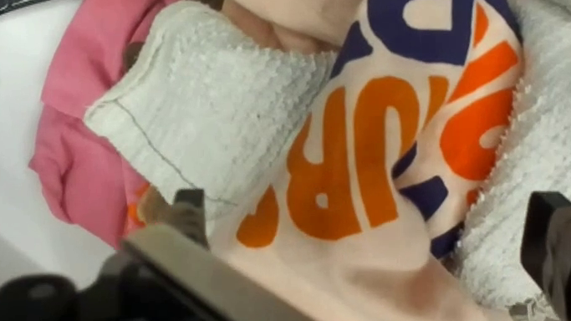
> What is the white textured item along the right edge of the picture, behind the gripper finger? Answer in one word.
Towel
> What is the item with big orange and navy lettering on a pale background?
A piece of printed fabric
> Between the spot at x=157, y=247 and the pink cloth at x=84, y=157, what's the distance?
about 22 centimetres
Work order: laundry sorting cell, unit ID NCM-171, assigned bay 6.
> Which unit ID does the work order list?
NCM-171
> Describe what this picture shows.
A gripper is held over a pile of fabrics in a white container, including white textured cloths, a pink cloth and a pale one printed with orange and navy letters.
